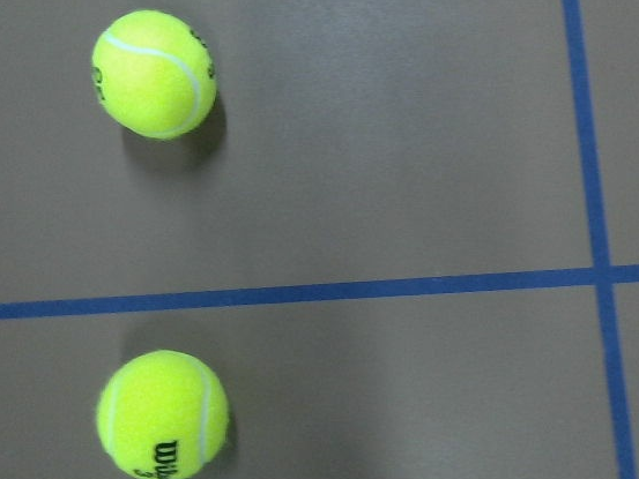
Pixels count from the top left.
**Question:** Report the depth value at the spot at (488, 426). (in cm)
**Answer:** 31.5 cm.

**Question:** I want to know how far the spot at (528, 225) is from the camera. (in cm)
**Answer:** 32.0 cm.

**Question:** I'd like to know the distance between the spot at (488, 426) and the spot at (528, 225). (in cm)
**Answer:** 12.2 cm.

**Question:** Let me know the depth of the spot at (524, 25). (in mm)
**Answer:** 327 mm.

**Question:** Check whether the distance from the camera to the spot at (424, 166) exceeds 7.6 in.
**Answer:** Yes.

